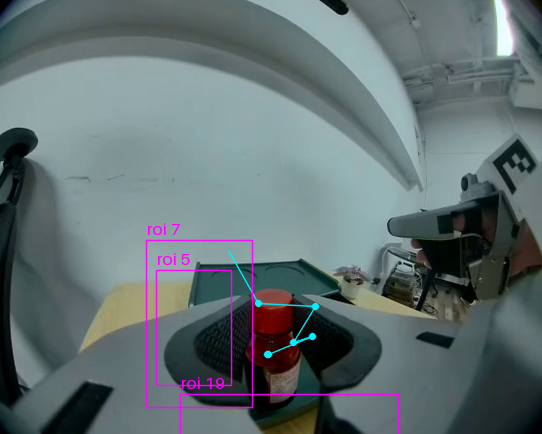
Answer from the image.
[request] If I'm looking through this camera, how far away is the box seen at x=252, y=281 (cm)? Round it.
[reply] 24 centimeters
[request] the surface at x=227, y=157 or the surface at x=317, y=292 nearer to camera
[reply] the surface at x=317, y=292
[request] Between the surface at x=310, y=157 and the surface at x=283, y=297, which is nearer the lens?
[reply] the surface at x=283, y=297
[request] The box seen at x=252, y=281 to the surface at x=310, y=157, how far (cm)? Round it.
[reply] 46 centimeters
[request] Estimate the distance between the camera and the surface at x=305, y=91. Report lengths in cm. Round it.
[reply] 47 centimeters
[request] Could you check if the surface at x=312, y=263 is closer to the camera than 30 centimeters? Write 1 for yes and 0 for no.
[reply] 0
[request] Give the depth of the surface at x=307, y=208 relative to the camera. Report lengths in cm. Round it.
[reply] 52 centimeters
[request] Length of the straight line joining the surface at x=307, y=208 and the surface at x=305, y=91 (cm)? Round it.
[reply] 47 centimeters
